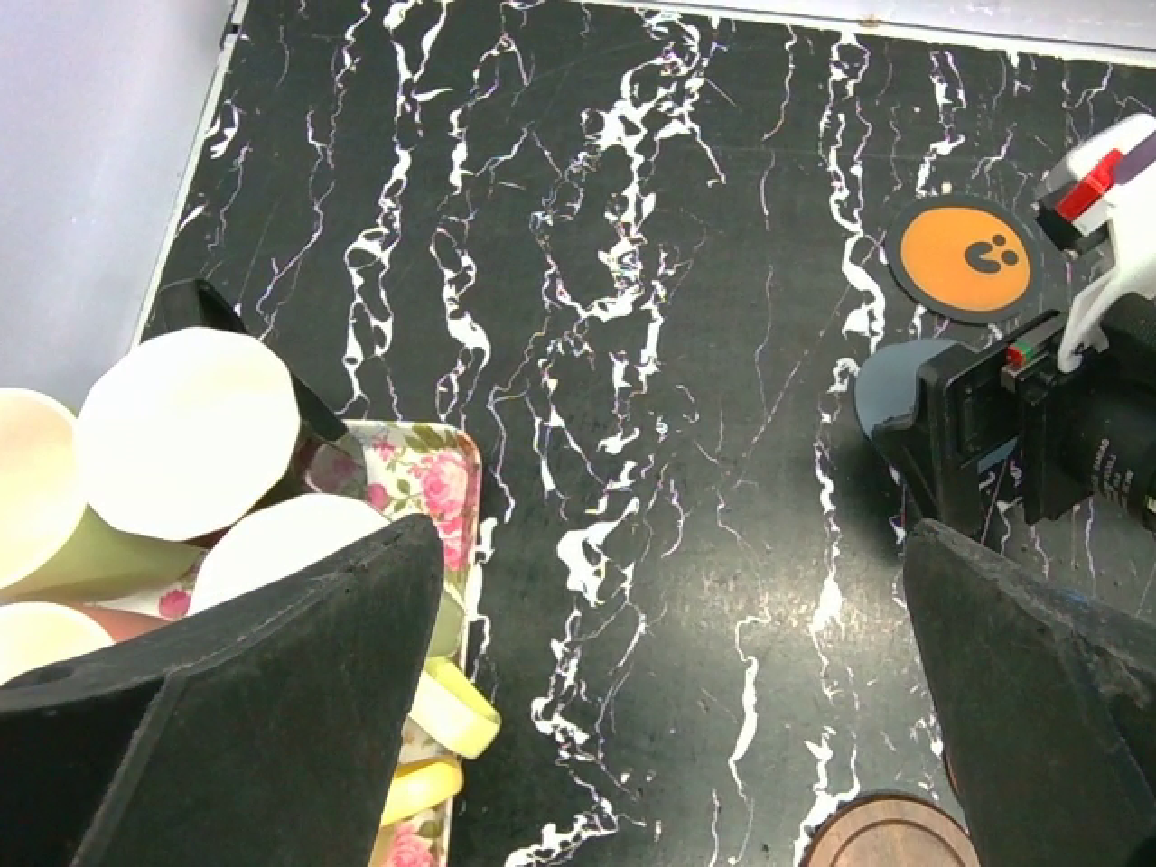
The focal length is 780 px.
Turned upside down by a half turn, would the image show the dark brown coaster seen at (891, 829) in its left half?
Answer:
Yes
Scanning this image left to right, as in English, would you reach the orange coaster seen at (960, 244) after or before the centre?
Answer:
After
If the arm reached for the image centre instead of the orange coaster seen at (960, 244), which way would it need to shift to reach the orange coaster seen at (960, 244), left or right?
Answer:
Right
